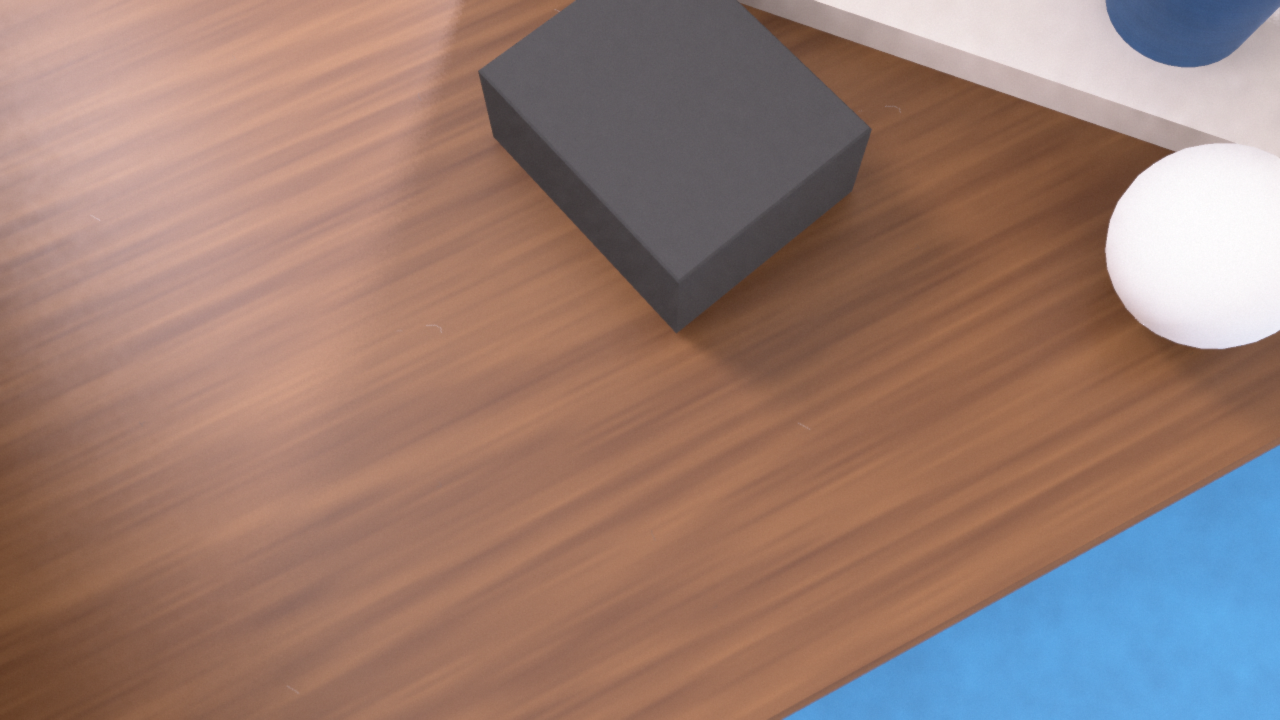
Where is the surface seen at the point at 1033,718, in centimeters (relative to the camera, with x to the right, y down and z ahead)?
(30.3, 27.6, 98.8)

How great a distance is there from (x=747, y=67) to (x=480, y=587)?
0.193 metres

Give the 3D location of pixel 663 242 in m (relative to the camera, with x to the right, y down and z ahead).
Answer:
(0.007, -0.037, 0.407)

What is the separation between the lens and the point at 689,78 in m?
0.427

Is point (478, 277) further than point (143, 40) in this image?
No

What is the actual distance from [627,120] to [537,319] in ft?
0.251

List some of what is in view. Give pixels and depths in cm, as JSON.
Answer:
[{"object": "box", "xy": [674, 139], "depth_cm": 42.0}]

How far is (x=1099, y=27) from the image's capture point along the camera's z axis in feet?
1.532

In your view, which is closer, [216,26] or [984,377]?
[984,377]

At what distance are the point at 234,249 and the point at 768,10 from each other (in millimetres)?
218

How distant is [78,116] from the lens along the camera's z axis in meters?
0.477

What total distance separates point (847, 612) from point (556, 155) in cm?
17.6

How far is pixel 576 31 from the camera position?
0.434 m

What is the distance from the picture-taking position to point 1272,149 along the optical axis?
17.71 inches

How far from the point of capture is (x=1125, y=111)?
45.9cm

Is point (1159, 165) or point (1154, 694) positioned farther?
point (1154, 694)

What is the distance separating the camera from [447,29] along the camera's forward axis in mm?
488

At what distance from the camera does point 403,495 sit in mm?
427
